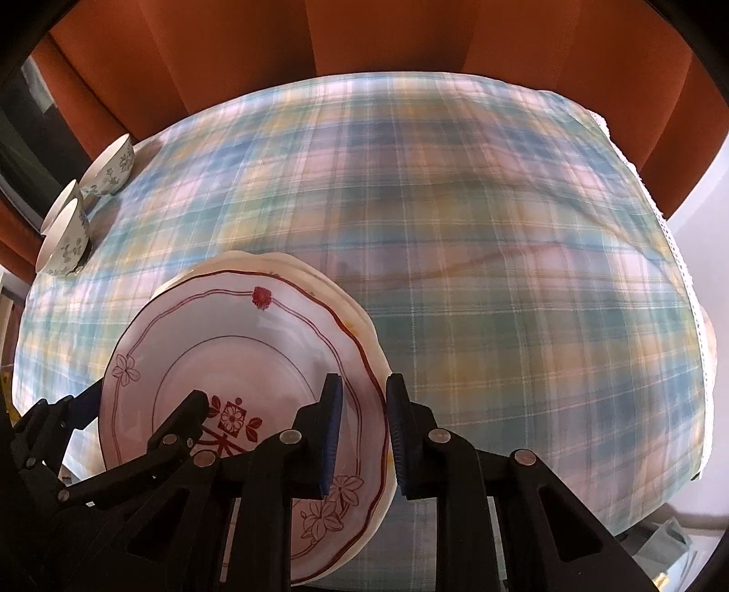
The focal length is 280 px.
which of pixel (426, 92) and pixel (480, 228) does the camera see from farther away
(a) pixel (426, 92)
(b) pixel (480, 228)

a

For my depth test, please say which of pixel (292, 478) and pixel (541, 109) is the farther object.
(a) pixel (292, 478)
(b) pixel (541, 109)

b

Estimate the distance between the camera and pixel (194, 316).
(a) 0.135 m
(b) 0.280 m

a

Work out how far pixel (376, 137) is from the camera's viewpoint.
(a) 0.264 m
(b) 0.414 m

a

